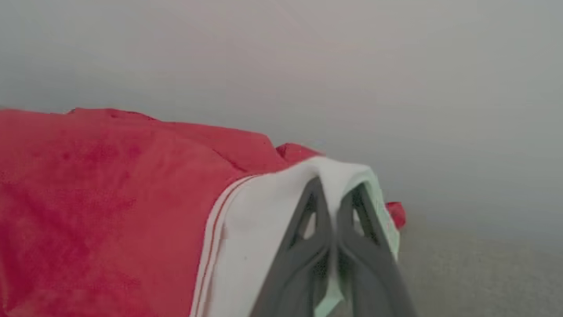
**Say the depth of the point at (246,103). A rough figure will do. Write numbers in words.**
Forty-three centimetres

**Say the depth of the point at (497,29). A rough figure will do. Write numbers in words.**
Twenty-nine centimetres

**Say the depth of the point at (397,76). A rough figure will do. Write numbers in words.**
Thirty-five centimetres

